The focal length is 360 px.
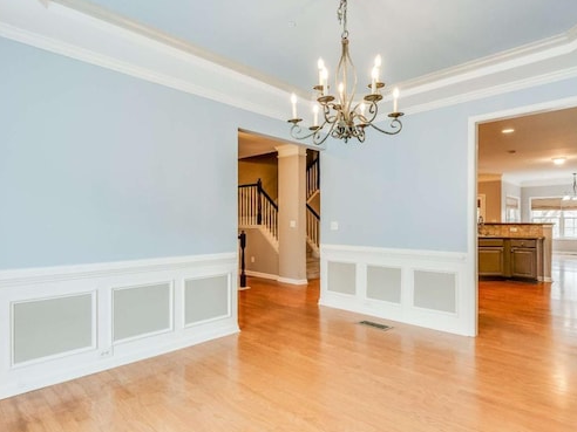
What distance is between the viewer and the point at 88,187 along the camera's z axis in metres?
2.99

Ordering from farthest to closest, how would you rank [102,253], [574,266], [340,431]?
[574,266]
[102,253]
[340,431]

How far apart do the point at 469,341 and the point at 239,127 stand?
11.5 ft

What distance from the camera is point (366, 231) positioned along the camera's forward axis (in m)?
4.91

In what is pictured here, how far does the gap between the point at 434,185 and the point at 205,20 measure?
3052 millimetres

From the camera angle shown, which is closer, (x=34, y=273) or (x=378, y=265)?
(x=34, y=273)

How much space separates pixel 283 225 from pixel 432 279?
3.58 metres

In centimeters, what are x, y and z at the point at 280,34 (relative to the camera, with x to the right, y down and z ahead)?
(-6, -150, 298)

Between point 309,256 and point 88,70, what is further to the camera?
point 309,256

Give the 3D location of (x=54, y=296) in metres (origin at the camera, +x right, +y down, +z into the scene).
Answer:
(-1.85, 0.64, 2.81)

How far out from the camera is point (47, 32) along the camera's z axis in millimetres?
2687

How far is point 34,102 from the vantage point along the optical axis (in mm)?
2737

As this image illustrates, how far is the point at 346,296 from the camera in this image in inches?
201

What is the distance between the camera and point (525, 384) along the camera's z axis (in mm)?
2779

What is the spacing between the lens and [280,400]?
2.53m

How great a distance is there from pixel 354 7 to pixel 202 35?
1264mm

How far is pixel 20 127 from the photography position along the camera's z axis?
2665 mm

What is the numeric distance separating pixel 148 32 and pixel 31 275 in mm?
2109

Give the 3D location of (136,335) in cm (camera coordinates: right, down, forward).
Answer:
(-141, 111, 328)

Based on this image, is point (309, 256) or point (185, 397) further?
point (309, 256)

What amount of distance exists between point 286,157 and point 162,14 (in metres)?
4.58

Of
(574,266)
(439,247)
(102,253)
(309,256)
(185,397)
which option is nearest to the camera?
(185,397)

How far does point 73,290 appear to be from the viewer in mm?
2897
